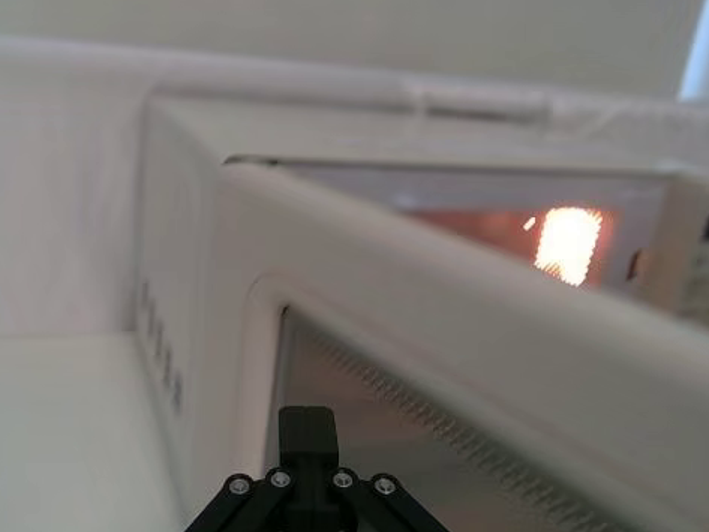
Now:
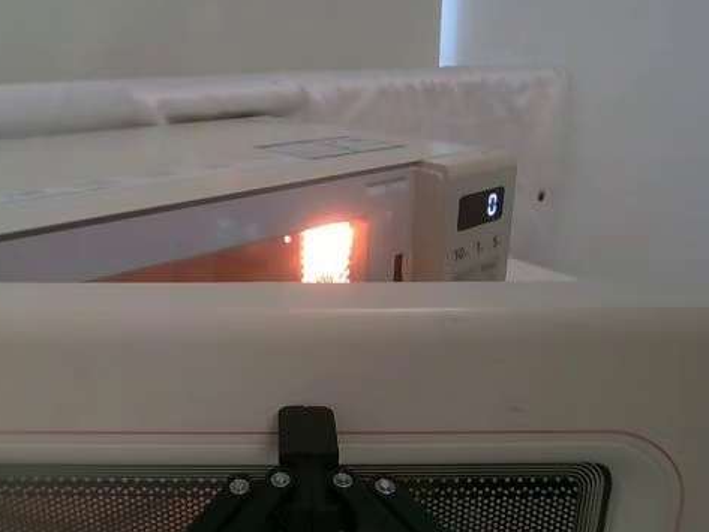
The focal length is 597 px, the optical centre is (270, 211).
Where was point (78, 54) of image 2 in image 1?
[354, 46]
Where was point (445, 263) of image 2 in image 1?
[684, 266]
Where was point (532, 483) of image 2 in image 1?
out of view
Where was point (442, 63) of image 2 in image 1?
[684, 97]
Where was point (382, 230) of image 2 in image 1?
[628, 227]
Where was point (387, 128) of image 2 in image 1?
[620, 150]
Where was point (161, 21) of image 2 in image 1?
[424, 26]
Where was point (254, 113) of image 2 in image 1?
[499, 116]
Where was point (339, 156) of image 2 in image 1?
[598, 160]
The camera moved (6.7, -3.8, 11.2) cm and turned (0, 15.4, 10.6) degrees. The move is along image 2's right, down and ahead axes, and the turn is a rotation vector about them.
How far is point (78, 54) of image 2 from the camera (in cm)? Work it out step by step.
Match in image 1: (354, 46)
Lens distortion: small
Without the rotation = (354, 46) rotated by (0, -15.4, -10.6) degrees = (161, 47)
Disparity in x = 161 − 78 = 83 px
Pixels from centre = 161 − 270 = -109 px
Depth = (focal length × move right − pixels from centre × move ahead) ÷ disparity = (597 × 6.7 − (-109) × 11.2) ÷ 83 = (3999.9 − (-1220.8)) ÷ 83 = 5220.7 ÷ 83 = 62.9 cm
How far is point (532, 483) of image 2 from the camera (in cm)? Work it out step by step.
Match in image 1: out of view, so can't triangulate
Depth ≈ 17.1 cm
